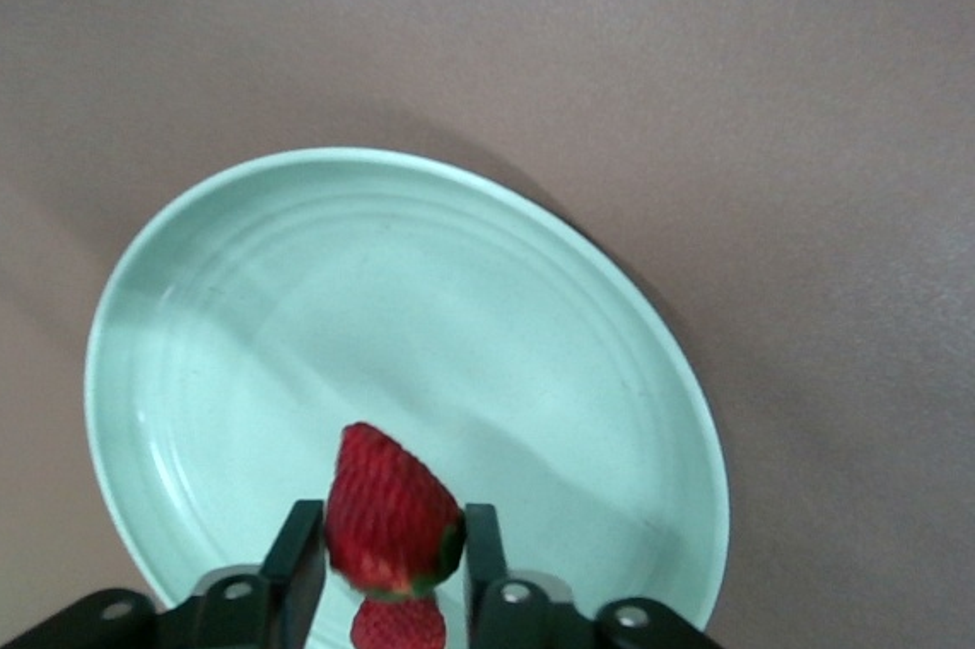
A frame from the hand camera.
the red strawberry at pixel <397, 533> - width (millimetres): 31
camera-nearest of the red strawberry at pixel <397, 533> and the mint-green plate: red strawberry
